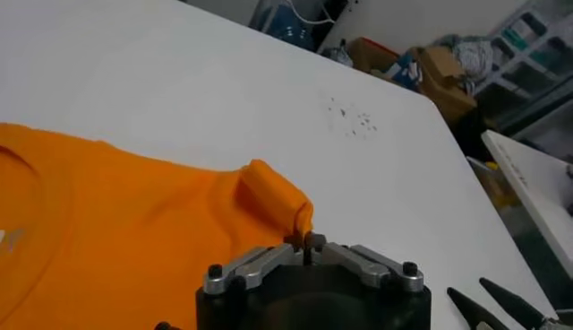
In terms of distance to the camera, which is greater: the spot at [191, 66] or the spot at [381, 273]?
Answer: The spot at [191, 66].
The spot at [292, 91] is how far from the camera?
Answer: 47 centimetres.
quick q: the spot at [547, 230] farther from cam than the T-shirt at pixel [126, 224]?
Answer: Yes.
Okay, the spot at [524, 263] versus the spot at [122, 226]: which one's closer to the camera?
Answer: The spot at [122, 226].
How far off is the spot at [233, 132] from whoever took this picture?
Answer: 36 centimetres.
If you measured straight from the T-shirt at pixel [126, 224] to the spot at [547, 230] with a ruler, what would you get?
Answer: 71 centimetres.
